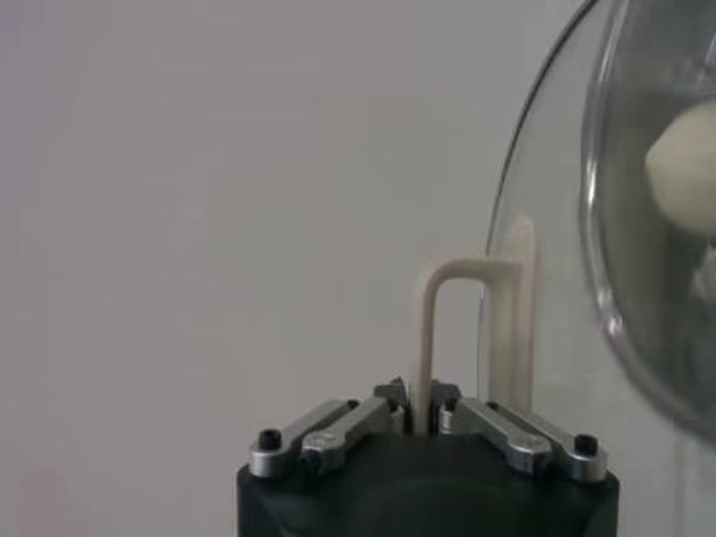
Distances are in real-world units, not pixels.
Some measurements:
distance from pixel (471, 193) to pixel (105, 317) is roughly 42.9 cm
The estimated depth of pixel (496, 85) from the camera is 52.3 cm.
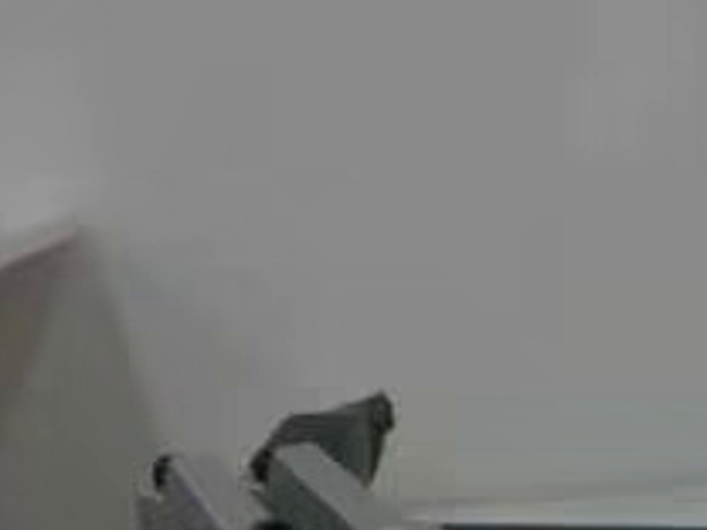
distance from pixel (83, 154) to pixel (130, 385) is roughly 14.7 cm
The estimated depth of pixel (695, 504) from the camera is 64.6 cm.
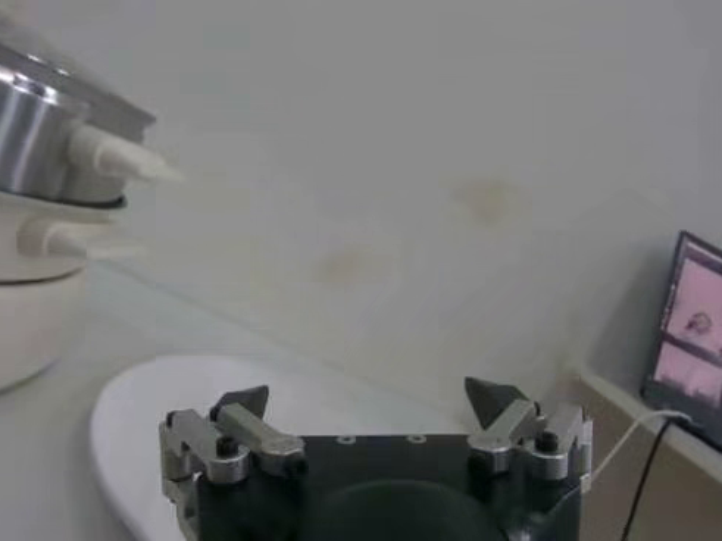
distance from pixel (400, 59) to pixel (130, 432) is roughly 57.9 cm
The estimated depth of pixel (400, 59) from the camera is 68.1 cm.
